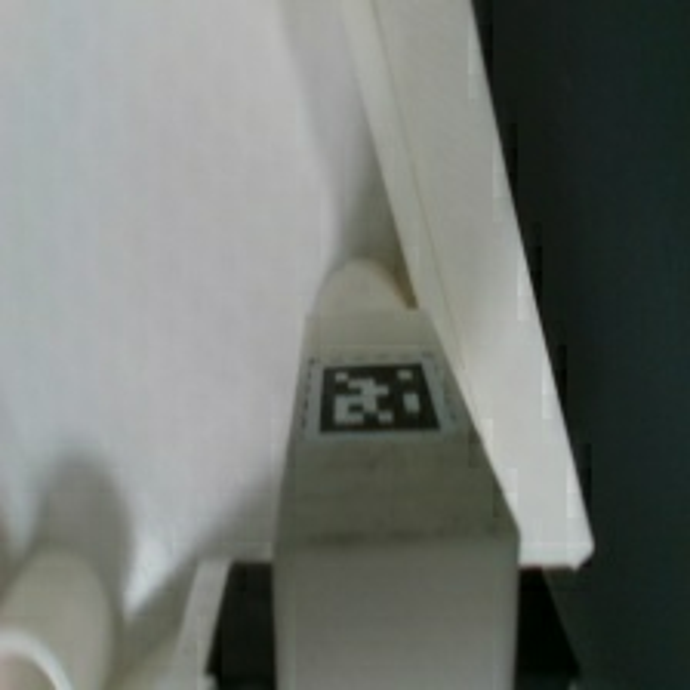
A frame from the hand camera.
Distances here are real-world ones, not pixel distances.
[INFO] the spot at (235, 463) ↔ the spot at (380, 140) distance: 0.074 m.
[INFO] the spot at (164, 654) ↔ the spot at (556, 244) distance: 0.143 m.
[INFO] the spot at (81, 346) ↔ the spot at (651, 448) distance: 0.181 m.
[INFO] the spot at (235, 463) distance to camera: 0.151 m.
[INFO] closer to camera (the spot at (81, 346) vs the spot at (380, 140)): The spot at (380, 140).
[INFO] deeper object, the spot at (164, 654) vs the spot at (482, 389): The spot at (164, 654).
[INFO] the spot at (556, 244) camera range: 0.149 m.
